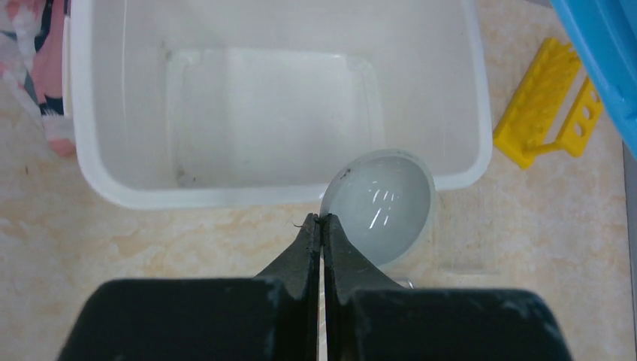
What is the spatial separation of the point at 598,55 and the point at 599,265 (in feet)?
1.683

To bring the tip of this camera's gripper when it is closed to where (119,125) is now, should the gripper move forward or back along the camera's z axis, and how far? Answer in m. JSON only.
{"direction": "forward", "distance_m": 0.108}

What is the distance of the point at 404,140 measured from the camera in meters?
0.404

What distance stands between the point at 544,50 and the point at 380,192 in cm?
57.3

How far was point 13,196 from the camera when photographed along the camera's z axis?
34.5cm

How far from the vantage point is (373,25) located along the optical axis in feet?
1.297

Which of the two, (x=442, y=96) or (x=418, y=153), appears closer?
(x=442, y=96)

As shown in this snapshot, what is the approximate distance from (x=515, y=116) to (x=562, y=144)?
0.101 m

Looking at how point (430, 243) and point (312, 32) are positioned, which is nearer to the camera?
point (312, 32)

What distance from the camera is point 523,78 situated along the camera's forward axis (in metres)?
0.544

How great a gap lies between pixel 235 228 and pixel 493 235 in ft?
1.245

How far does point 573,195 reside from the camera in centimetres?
54.0

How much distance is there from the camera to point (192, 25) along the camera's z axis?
0.371 meters

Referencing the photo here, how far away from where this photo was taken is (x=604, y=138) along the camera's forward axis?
0.575m

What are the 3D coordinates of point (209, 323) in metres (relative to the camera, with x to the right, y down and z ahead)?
(-0.011, 0.014, 0.031)

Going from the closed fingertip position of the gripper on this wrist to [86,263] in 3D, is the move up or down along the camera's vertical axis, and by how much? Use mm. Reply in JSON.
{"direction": "down", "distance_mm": 72}

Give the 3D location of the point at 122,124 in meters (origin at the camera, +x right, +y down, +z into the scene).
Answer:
(-0.164, -0.045, 0.261)

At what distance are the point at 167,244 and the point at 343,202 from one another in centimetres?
30.2

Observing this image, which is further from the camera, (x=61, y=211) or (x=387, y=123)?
(x=387, y=123)

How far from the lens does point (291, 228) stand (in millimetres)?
416

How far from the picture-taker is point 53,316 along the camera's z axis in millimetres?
341

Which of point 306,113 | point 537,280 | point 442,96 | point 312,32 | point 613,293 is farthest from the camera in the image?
point 613,293

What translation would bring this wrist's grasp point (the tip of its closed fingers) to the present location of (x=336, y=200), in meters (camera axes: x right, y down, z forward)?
(0.006, -0.010, 0.002)

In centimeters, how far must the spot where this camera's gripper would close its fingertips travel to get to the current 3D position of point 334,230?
3.0

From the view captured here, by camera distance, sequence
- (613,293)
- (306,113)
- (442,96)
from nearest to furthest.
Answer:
(442,96) → (306,113) → (613,293)

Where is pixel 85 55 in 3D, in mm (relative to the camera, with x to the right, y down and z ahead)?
(-163, -86, 220)

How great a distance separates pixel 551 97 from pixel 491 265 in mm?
275
